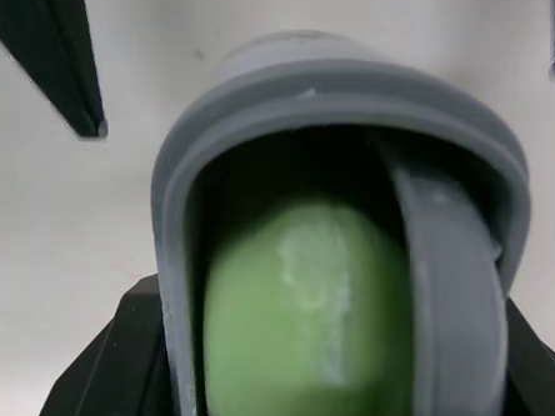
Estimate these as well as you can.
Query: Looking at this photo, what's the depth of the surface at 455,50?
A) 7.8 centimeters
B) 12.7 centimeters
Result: B) 12.7 centimeters
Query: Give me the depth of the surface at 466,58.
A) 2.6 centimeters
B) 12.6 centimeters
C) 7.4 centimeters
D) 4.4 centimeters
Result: B) 12.6 centimeters
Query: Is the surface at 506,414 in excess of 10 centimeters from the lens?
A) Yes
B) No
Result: B) No
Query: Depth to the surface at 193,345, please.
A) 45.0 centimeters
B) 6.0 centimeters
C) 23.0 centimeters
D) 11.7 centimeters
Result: B) 6.0 centimeters
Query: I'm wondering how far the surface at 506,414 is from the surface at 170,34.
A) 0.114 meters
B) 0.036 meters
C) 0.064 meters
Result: A) 0.114 meters
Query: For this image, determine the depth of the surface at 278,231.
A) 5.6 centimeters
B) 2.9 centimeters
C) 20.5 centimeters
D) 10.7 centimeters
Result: A) 5.6 centimeters
